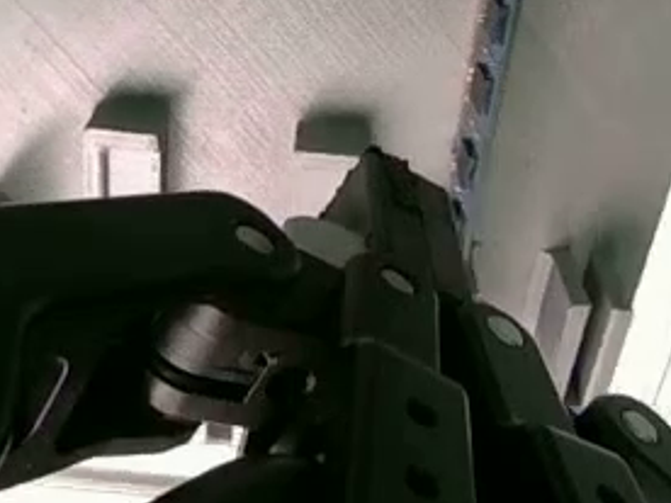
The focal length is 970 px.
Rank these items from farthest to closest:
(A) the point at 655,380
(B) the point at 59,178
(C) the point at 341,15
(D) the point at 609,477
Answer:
(A) the point at 655,380
(B) the point at 59,178
(C) the point at 341,15
(D) the point at 609,477

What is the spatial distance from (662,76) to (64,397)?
164 mm

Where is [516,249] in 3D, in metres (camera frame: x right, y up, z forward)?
(0.045, 0.000, 0.241)

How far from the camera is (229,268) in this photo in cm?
11.3

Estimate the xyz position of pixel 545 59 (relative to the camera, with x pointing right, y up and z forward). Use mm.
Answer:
(47, 43, 216)

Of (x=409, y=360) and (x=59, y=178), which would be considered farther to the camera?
(x=59, y=178)

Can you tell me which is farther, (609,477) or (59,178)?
(59,178)

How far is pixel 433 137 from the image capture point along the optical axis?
226 millimetres

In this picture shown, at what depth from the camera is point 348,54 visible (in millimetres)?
216

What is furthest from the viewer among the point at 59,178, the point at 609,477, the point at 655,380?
the point at 655,380

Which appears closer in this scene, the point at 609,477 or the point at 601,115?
the point at 609,477

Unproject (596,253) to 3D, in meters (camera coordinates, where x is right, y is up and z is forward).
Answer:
(0.065, -0.001, 0.241)

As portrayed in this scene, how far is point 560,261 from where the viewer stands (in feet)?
0.780

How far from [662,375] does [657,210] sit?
0.181 ft

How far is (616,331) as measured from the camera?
223mm

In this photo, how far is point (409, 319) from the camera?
12.1cm

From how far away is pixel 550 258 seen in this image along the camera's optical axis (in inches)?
9.39

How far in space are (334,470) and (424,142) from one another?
14.8cm

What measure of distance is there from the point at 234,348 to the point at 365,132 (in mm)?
119

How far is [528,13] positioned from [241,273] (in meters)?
0.122

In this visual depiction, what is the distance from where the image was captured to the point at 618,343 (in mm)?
226

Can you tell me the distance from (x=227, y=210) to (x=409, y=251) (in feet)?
0.102

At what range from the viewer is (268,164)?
230 mm
